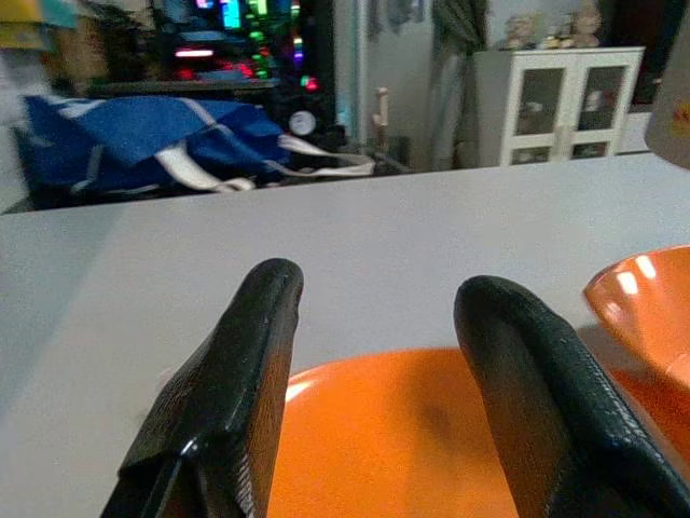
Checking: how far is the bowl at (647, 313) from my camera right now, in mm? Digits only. 270
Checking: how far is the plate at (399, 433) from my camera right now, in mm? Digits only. 223
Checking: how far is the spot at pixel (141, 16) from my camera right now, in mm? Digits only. 1081
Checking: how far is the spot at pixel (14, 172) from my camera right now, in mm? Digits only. 639
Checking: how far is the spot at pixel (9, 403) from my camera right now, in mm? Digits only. 256
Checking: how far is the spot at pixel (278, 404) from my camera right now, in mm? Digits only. 81
